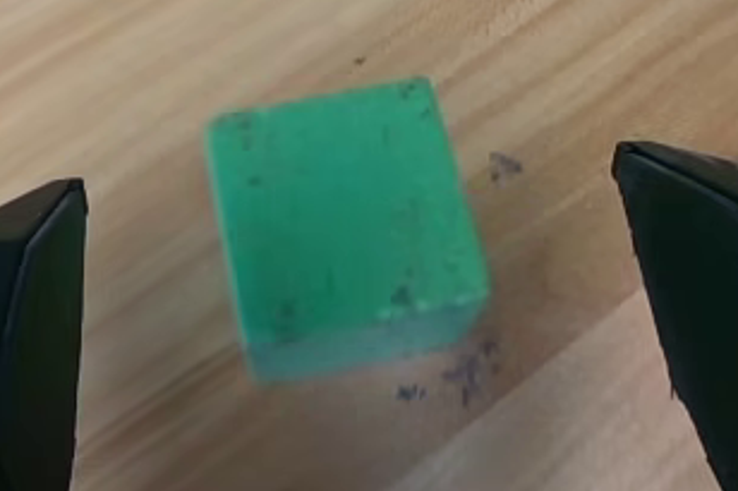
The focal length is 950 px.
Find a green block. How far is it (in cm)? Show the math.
Pixel: (343, 219)
Edges: (225, 254), (467, 206)
Span in pixels = √((467 − 225)² + (254 − 206)²) = 247 px
Actual span ≈ 3.9 cm
Distance from the camera = focal length × actual span ÷ span in pixels = 950 × 3.9 ÷ 247 = 15.0 cm
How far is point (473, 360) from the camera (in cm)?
17.9
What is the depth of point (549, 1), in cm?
20.9
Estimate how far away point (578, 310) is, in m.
0.182
